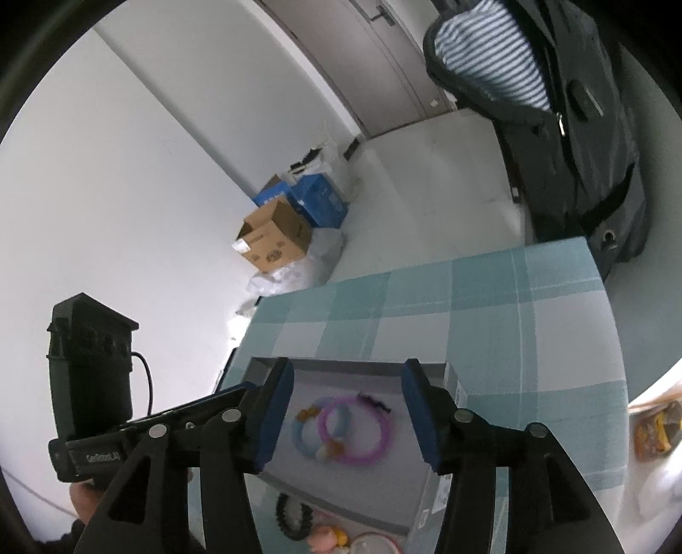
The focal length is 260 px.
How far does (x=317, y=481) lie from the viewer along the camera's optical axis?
0.177m

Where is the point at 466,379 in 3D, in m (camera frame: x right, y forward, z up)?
(0.087, 0.173, -0.062)

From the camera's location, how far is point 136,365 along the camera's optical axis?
729 millimetres

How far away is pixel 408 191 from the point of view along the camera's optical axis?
1189mm

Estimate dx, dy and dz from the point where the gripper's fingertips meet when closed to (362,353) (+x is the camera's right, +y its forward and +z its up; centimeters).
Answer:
(1.2, 11.7, -1.8)

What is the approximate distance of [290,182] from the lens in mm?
1191

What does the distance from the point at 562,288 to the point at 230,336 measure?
1.163m

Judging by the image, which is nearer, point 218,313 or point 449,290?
point 449,290

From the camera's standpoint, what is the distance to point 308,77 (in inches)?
63.58

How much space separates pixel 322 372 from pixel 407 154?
1641 millimetres

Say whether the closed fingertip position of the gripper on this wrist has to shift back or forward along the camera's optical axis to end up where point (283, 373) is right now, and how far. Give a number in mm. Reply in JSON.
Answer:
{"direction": "back", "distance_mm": 28}

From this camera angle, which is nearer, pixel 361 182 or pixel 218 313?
pixel 218 313

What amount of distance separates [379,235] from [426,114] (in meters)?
1.519

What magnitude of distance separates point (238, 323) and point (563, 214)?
1094mm

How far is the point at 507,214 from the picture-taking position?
2.528 feet

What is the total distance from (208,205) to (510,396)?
1221mm

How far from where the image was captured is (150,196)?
30.75 inches

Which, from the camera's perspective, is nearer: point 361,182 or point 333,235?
point 333,235

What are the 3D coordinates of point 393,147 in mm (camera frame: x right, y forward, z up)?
(331, 1675, 1072)

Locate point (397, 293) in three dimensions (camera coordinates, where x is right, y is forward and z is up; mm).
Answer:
(51, 266, 2)

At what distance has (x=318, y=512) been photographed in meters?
0.143

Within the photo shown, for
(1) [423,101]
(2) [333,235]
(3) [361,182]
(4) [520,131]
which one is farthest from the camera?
(1) [423,101]

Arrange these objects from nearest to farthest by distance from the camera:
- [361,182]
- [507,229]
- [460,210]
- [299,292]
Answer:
[299,292] < [507,229] < [460,210] < [361,182]

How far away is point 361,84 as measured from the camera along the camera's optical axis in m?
1.674

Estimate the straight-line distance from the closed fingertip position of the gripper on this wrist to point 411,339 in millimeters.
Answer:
110

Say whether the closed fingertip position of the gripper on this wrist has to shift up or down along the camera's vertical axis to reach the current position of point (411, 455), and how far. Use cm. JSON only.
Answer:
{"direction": "down", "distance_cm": 7.5}

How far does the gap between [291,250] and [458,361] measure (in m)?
0.944
